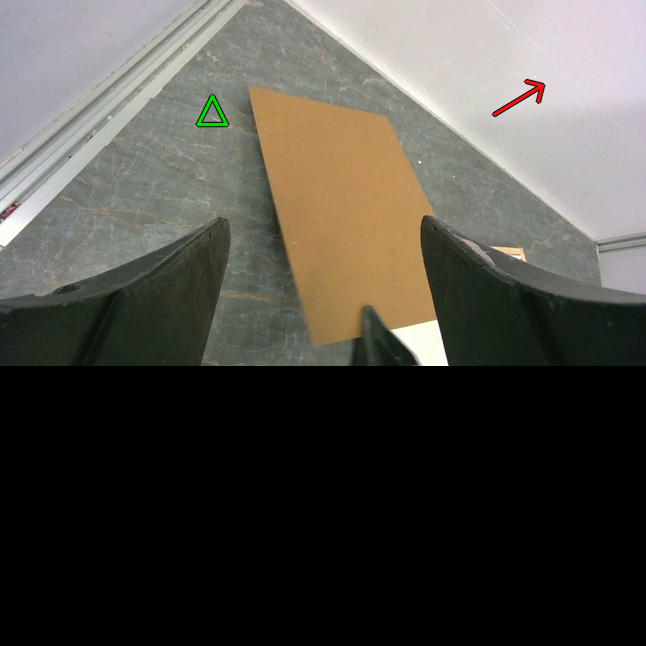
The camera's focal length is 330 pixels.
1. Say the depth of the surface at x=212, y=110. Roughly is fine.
0.52m
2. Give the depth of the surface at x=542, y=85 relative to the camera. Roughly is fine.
0.66m
